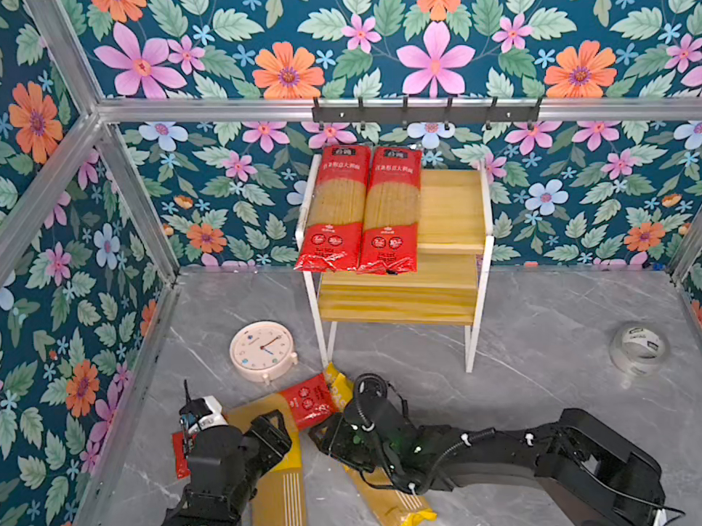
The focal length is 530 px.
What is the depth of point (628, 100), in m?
0.945
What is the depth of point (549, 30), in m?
0.857
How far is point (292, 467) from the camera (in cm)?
91.7
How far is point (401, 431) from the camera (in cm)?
73.4
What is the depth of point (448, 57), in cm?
88.9
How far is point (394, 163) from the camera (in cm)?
89.0
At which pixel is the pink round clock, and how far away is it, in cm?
(264, 351), 106.1 cm
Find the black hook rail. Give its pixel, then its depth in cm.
(362, 115), 93.7 cm
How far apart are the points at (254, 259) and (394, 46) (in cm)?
59.1
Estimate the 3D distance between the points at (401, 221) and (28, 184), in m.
0.569
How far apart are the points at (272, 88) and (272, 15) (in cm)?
12.4
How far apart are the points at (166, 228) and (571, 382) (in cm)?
93.0
